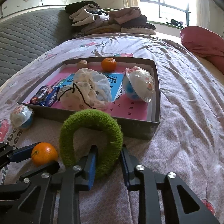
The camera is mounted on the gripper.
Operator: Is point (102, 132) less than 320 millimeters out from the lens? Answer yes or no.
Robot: yes
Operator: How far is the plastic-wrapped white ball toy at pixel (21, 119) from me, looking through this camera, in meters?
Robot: It's about 0.135 meters away.
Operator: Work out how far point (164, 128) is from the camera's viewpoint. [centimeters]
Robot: About 14.1 centimeters.
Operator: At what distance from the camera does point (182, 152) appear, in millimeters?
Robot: 114 millimeters from the camera.
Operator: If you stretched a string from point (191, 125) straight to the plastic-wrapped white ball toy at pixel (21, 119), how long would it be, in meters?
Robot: Roughly 0.291 meters in a straight line.
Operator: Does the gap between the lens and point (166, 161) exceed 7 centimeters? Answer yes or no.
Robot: yes
